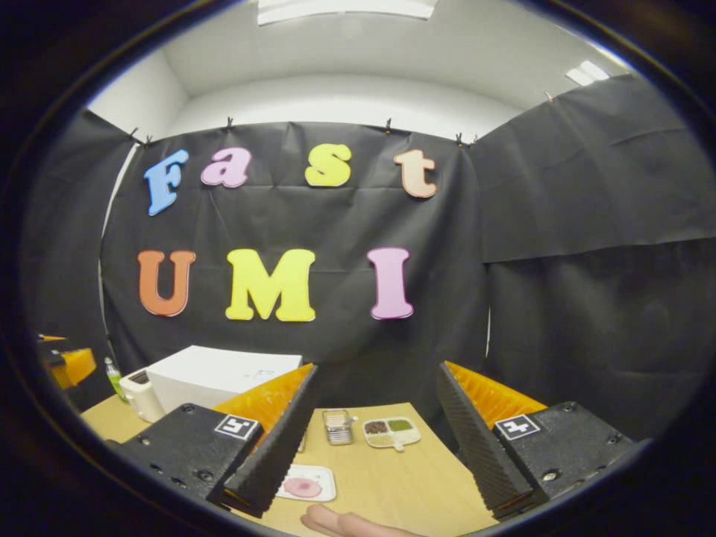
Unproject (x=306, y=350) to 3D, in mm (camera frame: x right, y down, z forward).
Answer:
(-191, 342, 825)

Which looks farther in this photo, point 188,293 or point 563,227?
point 188,293

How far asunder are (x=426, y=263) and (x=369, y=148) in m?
0.634

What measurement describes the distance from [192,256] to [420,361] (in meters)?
1.049

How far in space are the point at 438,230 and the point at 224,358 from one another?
96.3 centimetres

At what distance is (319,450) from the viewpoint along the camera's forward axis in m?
0.459

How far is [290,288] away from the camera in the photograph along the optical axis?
85.6 cm

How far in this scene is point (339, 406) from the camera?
819 millimetres

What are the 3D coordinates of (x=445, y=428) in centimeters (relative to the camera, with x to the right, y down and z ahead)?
(43.2, 91.8, 89.5)

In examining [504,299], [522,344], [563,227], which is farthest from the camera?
[504,299]

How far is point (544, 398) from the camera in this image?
0.551m

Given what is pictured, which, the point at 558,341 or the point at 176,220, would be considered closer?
the point at 558,341

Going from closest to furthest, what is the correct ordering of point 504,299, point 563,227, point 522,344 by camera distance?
point 563,227 → point 522,344 → point 504,299

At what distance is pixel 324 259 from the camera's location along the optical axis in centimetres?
89.4

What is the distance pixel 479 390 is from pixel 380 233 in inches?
33.95

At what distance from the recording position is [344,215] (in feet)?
3.038

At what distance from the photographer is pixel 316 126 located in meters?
0.913

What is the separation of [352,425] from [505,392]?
71.5cm

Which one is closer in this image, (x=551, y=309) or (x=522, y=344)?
(x=551, y=309)

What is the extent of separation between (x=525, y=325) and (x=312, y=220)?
0.943 metres

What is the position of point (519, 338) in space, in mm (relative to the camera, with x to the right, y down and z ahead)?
(629, 308, 747)

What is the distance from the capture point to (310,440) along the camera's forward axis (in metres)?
0.507

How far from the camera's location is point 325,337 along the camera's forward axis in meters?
0.842
